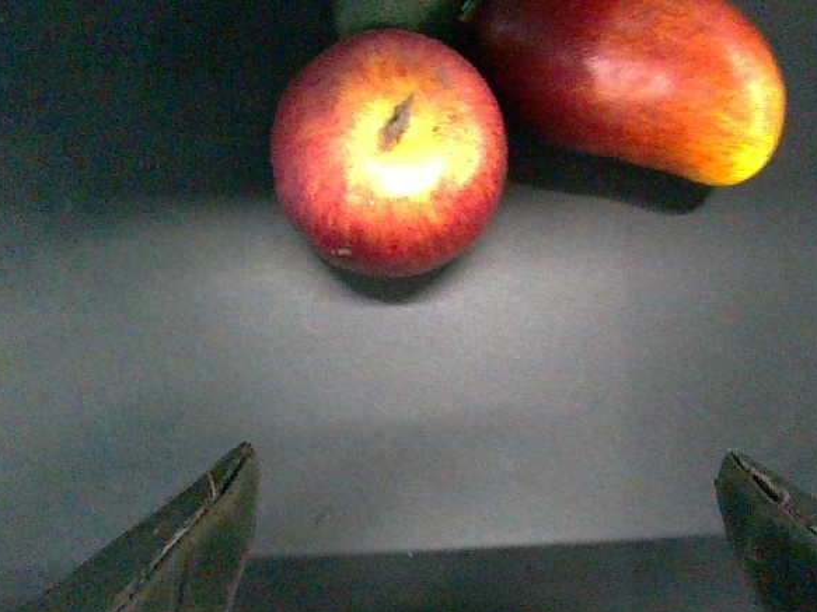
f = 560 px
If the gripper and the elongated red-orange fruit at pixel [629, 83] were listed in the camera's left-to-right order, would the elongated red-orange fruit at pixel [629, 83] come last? yes
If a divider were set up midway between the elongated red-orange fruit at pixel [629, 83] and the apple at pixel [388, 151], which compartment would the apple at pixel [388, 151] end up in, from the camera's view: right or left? left
